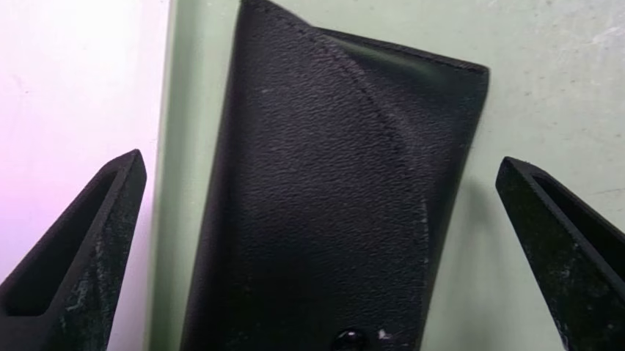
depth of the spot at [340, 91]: 11.9 cm
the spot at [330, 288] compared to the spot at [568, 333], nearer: the spot at [568, 333]
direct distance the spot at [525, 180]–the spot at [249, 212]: 6.6 cm
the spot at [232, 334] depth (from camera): 12.3 cm
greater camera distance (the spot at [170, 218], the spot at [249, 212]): the spot at [170, 218]
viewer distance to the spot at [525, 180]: 11.0 cm
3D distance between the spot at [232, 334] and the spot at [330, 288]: 2.9 cm
